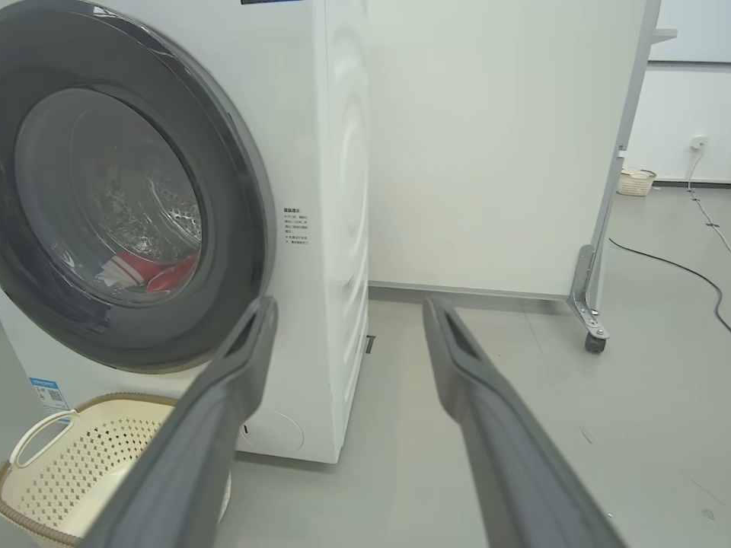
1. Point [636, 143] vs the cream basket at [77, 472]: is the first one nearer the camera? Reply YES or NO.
NO
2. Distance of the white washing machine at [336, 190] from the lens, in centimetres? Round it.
about 50 centimetres
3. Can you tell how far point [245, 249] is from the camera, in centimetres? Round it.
about 45 centimetres
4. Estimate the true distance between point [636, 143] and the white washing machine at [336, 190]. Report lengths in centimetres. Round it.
about 285 centimetres
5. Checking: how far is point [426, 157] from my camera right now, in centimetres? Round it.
about 102 centimetres
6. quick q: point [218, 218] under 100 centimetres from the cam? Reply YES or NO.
YES
